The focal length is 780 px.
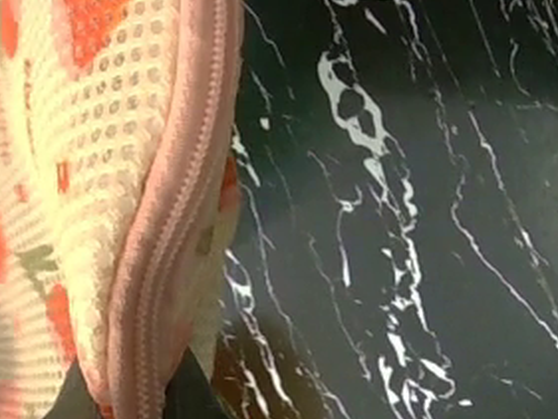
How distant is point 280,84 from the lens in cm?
32.9

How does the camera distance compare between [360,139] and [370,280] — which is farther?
[370,280]

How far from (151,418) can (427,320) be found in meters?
0.211

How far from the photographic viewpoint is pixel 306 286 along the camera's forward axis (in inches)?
14.48

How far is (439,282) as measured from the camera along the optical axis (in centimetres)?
28.7

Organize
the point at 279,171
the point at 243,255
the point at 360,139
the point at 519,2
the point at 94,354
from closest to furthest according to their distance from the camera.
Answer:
the point at 94,354 < the point at 519,2 < the point at 360,139 < the point at 279,171 < the point at 243,255

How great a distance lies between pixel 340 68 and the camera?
29.4cm

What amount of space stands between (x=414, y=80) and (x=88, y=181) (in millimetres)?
167

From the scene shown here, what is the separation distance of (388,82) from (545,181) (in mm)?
65

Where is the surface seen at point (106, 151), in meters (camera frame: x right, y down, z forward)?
(-0.026, -0.009, 0.117)

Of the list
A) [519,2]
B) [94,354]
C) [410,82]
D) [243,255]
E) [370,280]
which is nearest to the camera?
[94,354]

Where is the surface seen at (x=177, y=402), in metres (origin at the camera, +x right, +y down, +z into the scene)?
(-0.014, 0.027, 0.109)

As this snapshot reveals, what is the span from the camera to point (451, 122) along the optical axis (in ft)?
0.844

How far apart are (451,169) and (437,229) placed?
0.025 metres

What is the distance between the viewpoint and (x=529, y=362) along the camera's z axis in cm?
26.4

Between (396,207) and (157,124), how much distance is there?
0.629 feet

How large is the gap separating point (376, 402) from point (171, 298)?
256 mm

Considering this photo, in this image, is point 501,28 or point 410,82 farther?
point 410,82

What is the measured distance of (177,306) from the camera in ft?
0.368

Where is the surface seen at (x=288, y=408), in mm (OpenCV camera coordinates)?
(5, 109, 427)

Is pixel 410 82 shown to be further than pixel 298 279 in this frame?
No

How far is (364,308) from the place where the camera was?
13.12 inches

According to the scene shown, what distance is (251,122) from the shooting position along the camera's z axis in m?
0.358
